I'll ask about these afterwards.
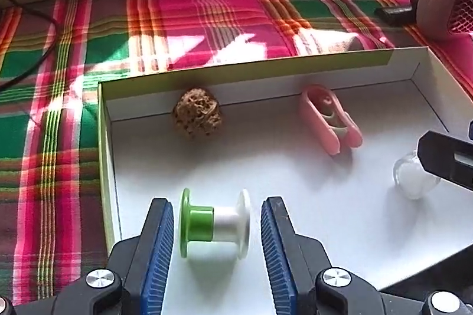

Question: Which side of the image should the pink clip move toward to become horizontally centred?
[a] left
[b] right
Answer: a

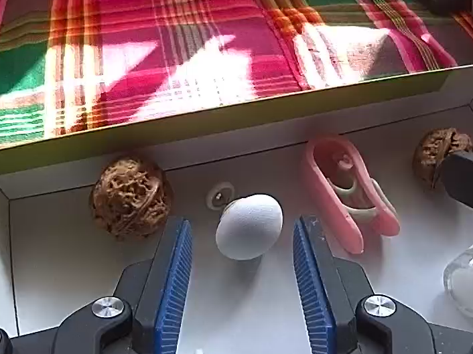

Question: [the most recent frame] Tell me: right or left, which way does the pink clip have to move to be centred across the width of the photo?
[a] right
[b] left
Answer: b

